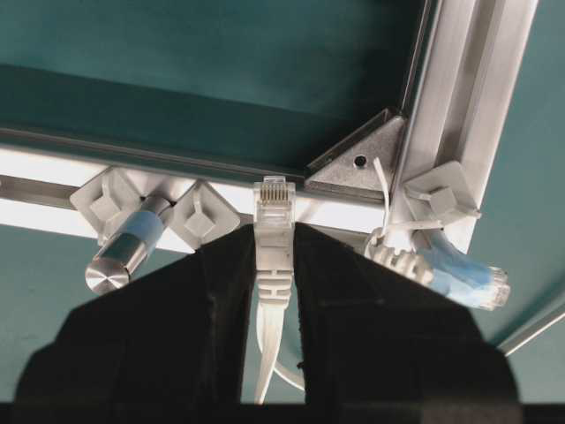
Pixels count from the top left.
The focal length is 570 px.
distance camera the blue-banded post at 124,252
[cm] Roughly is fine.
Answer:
16 cm
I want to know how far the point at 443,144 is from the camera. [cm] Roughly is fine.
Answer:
19 cm
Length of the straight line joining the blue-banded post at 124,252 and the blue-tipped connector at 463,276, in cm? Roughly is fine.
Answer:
9 cm
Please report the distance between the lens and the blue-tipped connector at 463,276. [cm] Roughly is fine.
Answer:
16 cm
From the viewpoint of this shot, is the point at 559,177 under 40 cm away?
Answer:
Yes
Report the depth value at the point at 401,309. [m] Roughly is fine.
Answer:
0.09 m
